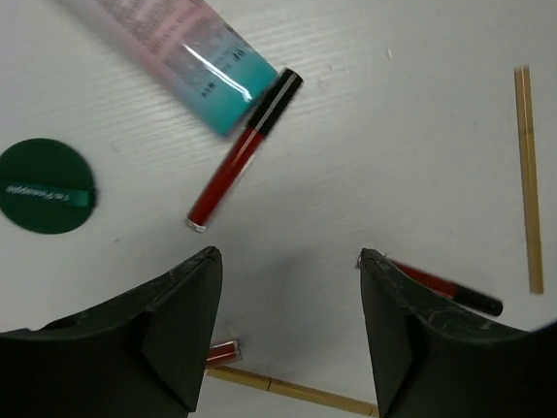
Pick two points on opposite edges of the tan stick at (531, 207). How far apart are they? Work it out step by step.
Physical size ≈ 15.4 cm
Edge pixels: (522, 67), (537, 293)
Apparent size = √((537 − 522)² + (293 − 67)²) = 226 px
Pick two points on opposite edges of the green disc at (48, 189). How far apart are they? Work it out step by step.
Physical size ≈ 5.2 cm
Edge pixels: (48, 140), (48, 234)
Apparent size = 234 − 140 = 94 px
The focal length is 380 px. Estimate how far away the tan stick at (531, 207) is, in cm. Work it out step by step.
Depth = focal length × physical size ÷ apparent size = 380 × 15.4 ÷ 226 = 25.9 cm
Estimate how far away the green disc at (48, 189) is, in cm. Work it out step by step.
Depth = focal length × physical size ÷ apparent size = 380 × 5.2 ÷ 94 = 21.0 cm
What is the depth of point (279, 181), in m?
0.228
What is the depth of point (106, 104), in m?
0.206
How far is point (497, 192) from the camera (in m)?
0.252
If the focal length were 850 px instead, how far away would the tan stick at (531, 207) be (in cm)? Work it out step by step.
Depth = focal length × physical size ÷ apparent size = 850 × 15.4 ÷ 226 = 57.9 cm
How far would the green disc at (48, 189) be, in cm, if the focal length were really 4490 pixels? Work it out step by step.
Depth = focal length × physical size ÷ apparent size = 4490 × 5.2 ÷ 94 = 248.4 cm
